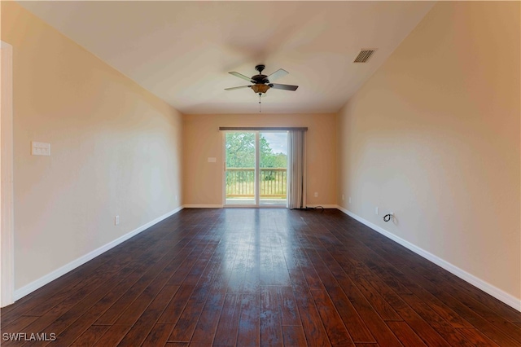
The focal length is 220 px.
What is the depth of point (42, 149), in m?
1.90
